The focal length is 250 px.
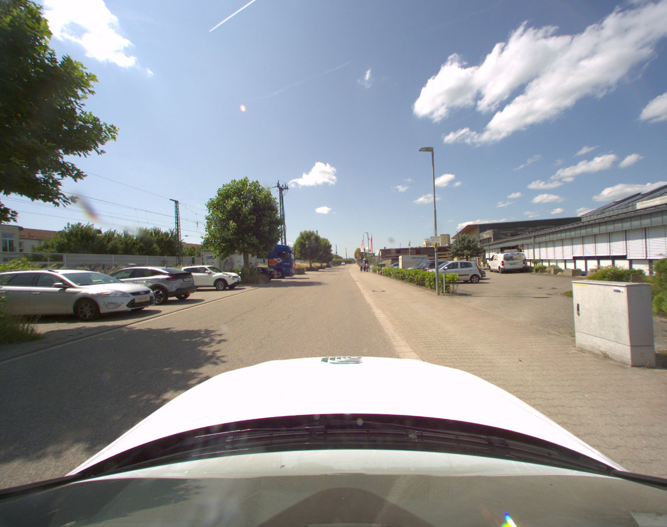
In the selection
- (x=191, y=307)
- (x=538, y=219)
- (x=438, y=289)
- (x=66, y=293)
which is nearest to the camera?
(x=66, y=293)

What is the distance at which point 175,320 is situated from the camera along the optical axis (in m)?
7.19

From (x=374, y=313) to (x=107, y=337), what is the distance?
21.2ft

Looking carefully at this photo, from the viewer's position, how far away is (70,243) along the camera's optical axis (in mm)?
31604

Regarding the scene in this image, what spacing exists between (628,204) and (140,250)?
193ft

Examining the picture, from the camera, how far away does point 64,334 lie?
5709 millimetres

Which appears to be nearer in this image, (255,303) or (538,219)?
(255,303)

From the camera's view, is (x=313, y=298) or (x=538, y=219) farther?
(x=538, y=219)

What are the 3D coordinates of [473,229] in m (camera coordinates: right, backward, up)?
(32.00, -59.04, 7.58)

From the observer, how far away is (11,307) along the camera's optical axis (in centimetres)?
539

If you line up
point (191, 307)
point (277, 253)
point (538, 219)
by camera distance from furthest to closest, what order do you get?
1. point (538, 219)
2. point (277, 253)
3. point (191, 307)

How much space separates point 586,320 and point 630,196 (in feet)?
107

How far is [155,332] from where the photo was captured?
593 cm

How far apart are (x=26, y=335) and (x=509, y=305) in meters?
12.3

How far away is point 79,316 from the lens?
23.2 feet

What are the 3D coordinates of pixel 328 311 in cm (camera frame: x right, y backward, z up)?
(-33, -804, -157)

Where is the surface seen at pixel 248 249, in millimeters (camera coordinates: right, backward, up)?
(-7057, -19607, 972)

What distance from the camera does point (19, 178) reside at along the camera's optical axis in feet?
16.9

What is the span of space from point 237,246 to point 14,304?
14898mm

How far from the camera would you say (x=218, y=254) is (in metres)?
20.5

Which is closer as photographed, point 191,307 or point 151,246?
point 191,307

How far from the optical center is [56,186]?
18.0 feet

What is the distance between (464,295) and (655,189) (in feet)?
86.2
